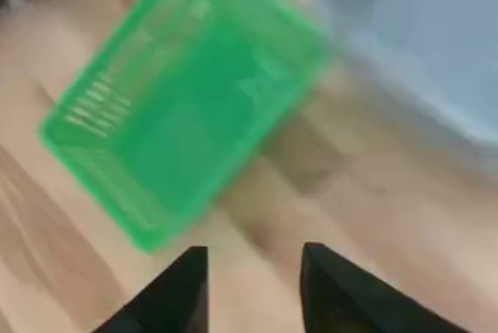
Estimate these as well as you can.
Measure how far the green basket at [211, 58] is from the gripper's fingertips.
250 mm
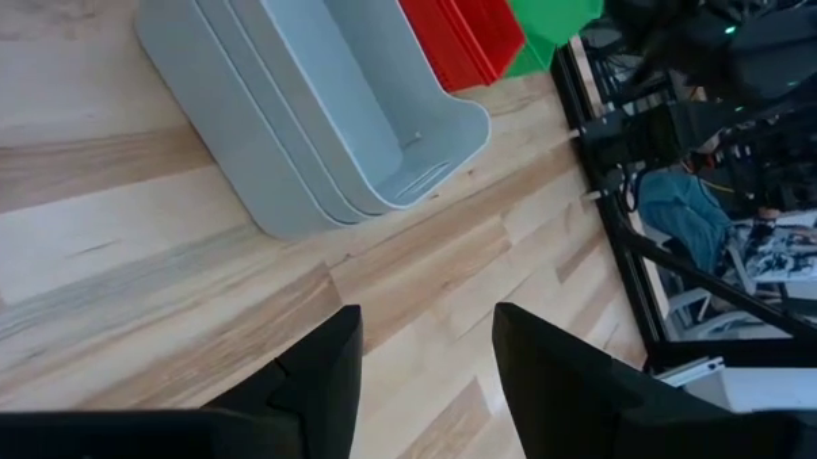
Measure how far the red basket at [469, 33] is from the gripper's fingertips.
391 mm
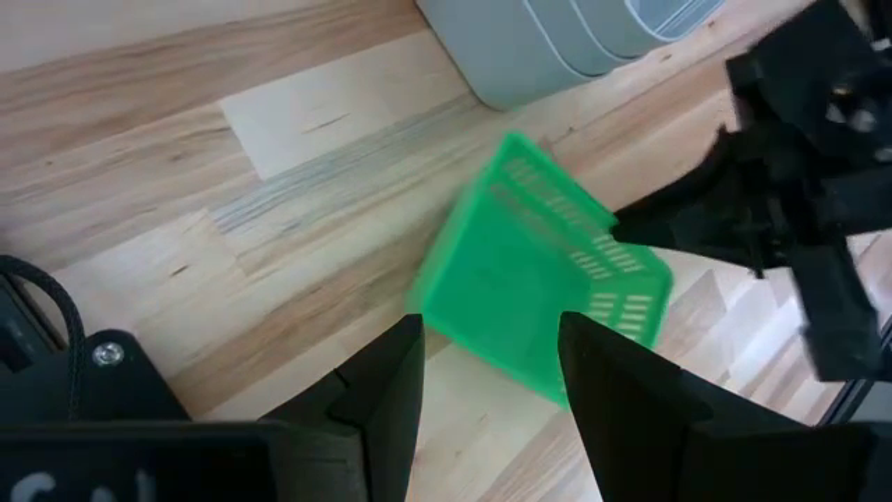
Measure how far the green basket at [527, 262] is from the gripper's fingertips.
190 mm
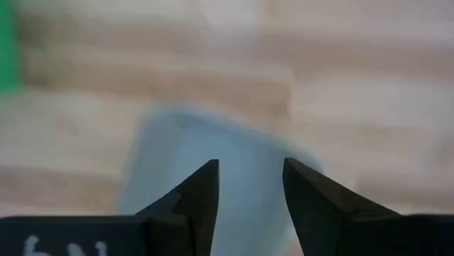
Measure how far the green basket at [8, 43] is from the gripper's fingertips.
290 mm
